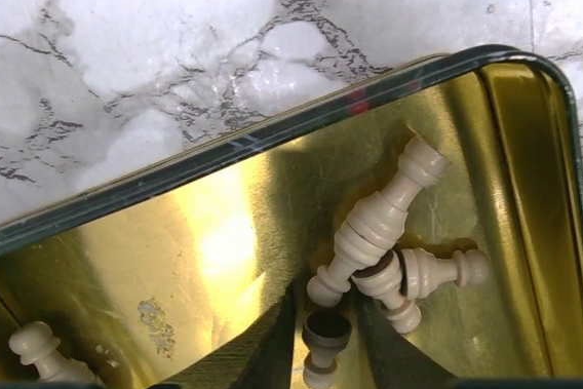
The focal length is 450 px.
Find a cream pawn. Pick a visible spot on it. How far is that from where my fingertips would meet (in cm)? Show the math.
Where the fingertips would meet: pixel (325, 304), depth ≈ 14.9 cm
Cream pawn: pixel (368, 233), depth ≈ 12.6 cm
Ahead = object depth - fingertip depth = 12.6 - 14.9 = -2.3 cm
Right of the fingertips ≈ 1.3 cm
Down from the fingertips ≈ -2.3 cm
Distance = √(ahead² + right² + down²) = √((-2.3)² + 1.3² + (-2.3)²) = 3.5 cm
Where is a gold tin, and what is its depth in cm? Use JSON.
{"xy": [148, 266], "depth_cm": 14.5}
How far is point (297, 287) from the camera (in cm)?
15.0
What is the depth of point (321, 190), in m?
0.137
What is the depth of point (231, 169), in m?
0.134
